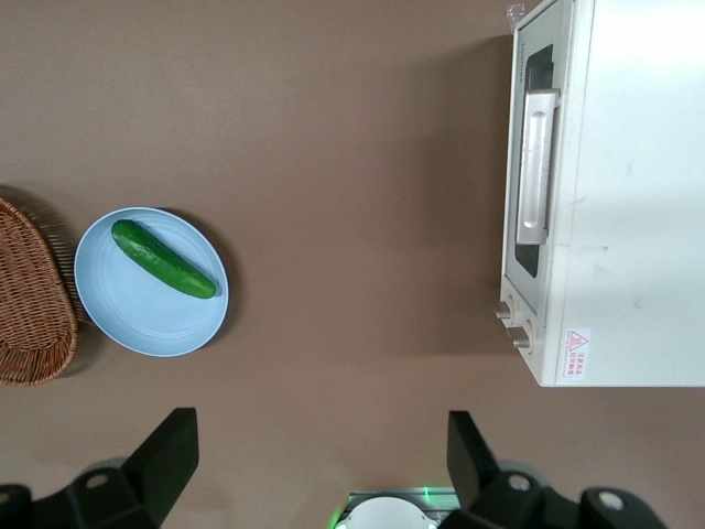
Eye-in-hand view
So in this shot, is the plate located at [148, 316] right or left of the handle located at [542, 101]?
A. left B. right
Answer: A
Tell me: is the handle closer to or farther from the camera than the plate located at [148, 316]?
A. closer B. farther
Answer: A
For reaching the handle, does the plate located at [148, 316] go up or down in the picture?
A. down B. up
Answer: B
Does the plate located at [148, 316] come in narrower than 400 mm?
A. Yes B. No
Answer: A
